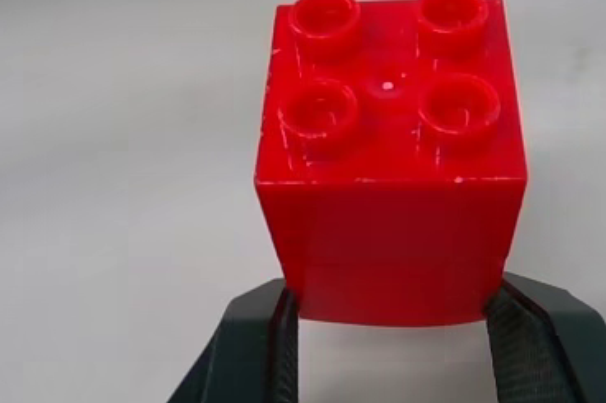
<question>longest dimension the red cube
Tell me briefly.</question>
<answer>The longest visible dimension of the red cube is 46 mm.</answer>
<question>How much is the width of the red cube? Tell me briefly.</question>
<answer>From the image, the width of the red cube is estimated at 31 mm.</answer>
